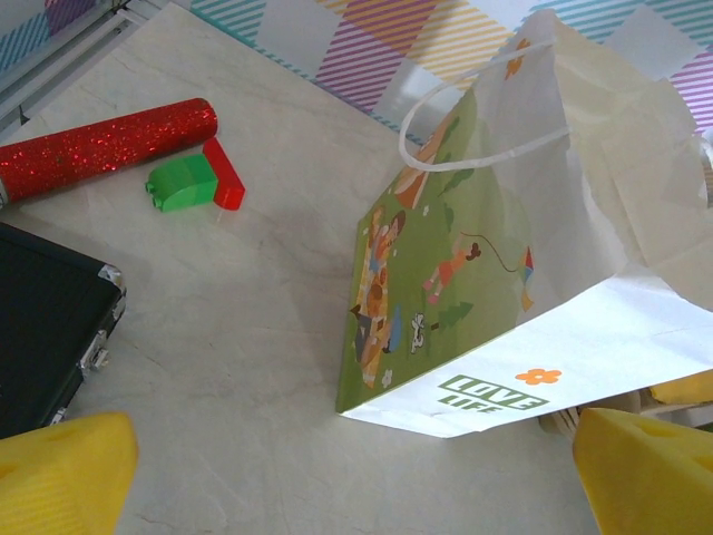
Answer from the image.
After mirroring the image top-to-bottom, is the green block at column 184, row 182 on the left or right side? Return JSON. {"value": "left"}
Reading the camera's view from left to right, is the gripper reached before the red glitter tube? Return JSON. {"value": "no"}
